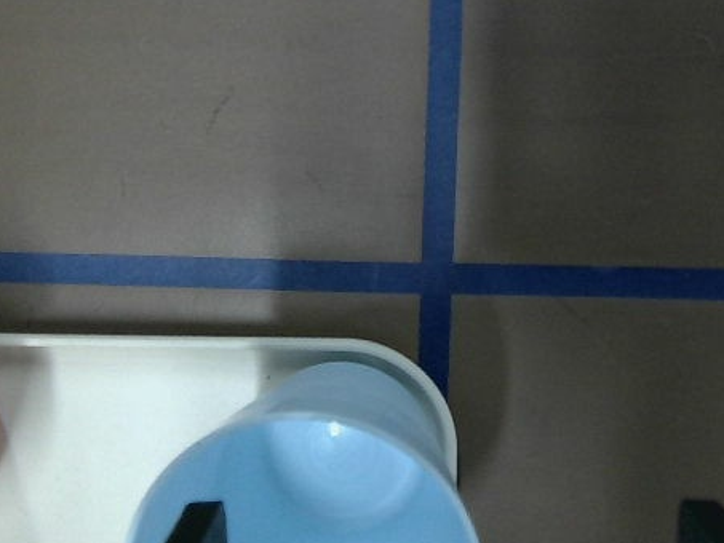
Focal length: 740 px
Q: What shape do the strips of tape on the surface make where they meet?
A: They meet to form a cross.
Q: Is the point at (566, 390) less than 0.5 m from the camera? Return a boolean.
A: True
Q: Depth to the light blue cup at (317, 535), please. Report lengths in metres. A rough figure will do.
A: 0.23 m
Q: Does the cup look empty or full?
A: It looks empty
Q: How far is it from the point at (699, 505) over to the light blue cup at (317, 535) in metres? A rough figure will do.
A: 0.13 m
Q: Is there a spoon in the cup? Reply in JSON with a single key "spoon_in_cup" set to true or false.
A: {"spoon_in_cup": false}
